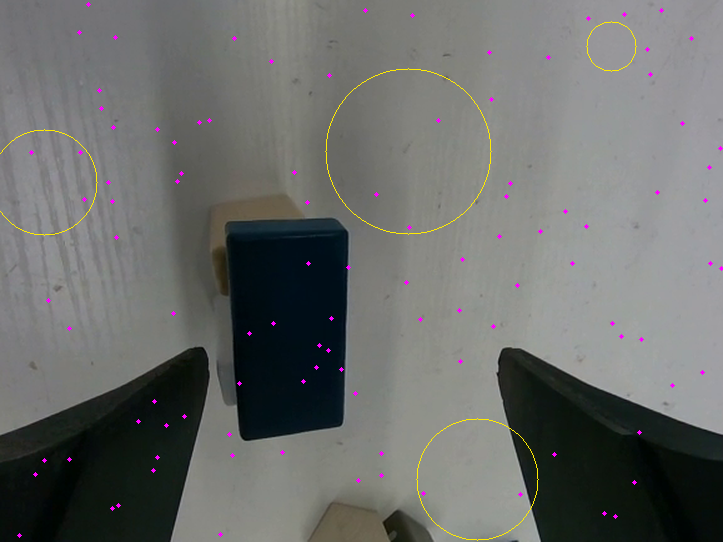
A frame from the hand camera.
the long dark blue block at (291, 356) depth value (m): 0.13
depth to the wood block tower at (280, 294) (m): 0.12
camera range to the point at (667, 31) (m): 0.20
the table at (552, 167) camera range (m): 0.21
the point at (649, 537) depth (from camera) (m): 0.07
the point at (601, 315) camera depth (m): 0.25
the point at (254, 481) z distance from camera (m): 0.23
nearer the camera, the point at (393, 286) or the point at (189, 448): point at (189, 448)
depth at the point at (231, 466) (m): 0.22
